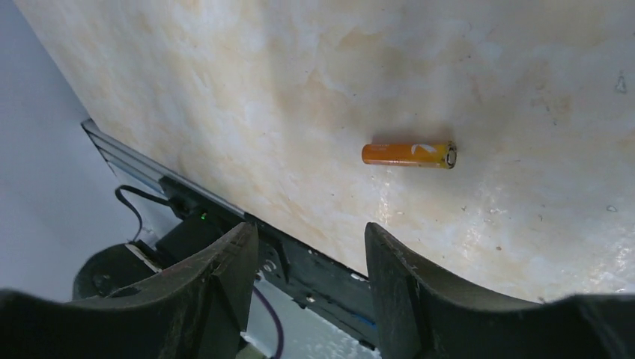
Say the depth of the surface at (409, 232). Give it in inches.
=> 7.4 inches
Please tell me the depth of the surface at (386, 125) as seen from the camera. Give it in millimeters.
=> 150 millimeters
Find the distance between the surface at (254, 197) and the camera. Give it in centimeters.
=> 28.4 centimeters
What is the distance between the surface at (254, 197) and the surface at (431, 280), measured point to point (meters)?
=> 0.221 meters
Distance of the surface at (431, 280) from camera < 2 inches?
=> no
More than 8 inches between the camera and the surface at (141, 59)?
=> yes
